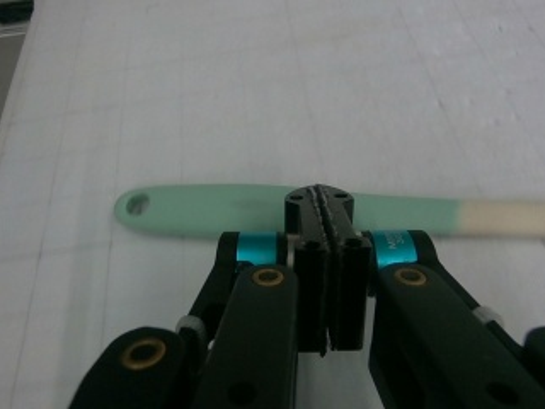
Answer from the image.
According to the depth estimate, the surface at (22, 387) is 10.0 cm from the camera.
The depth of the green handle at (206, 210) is 11.0 cm.
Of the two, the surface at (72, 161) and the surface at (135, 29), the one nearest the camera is the surface at (72, 161).
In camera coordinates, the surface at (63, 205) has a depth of 12.6 cm.
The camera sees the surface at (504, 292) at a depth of 9.9 cm.
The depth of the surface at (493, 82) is 13.4 cm.
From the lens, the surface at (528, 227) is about 10.7 cm away.
